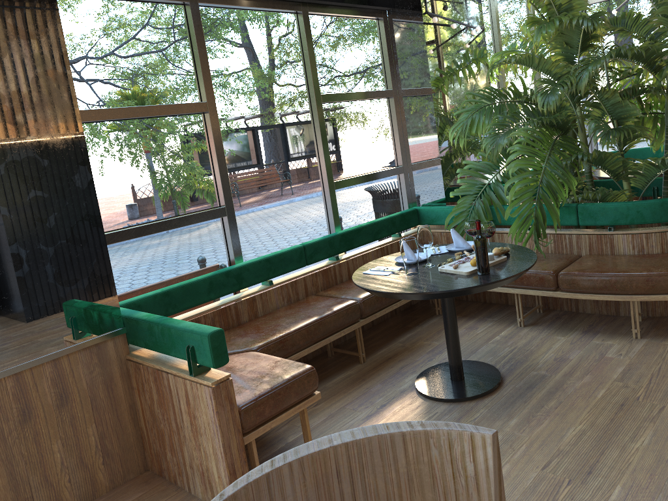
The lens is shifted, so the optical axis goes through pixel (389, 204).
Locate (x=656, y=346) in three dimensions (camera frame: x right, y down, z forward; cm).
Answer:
(170, 90, 367)

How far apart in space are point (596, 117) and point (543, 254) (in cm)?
107

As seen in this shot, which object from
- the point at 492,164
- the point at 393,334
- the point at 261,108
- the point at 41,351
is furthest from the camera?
the point at 492,164

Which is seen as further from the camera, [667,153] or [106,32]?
[667,153]

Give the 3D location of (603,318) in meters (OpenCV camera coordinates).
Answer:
(1.57, 0.84, 4.26)

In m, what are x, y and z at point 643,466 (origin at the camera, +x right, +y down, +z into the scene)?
(1.11, 1.14, 2.52)

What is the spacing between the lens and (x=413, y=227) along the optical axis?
5221mm

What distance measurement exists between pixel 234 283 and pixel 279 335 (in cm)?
54

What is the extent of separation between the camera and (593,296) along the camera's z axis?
3.85m

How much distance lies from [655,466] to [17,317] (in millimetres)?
2900

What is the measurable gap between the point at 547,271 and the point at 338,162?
1.89m

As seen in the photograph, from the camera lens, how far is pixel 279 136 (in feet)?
14.2

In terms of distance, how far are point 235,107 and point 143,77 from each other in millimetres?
669

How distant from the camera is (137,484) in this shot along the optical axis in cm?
293

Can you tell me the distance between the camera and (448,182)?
523cm

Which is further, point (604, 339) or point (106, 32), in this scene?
point (604, 339)

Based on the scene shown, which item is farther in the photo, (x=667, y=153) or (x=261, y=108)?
(x=667, y=153)

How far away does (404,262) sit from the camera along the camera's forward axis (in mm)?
3296

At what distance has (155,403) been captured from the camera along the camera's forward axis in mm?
2846

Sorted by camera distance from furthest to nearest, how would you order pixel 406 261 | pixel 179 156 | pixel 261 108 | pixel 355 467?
pixel 261 108 > pixel 179 156 > pixel 406 261 > pixel 355 467

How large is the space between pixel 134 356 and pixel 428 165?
9.97 feet

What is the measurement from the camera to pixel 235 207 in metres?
4.01

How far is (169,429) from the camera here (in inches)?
110
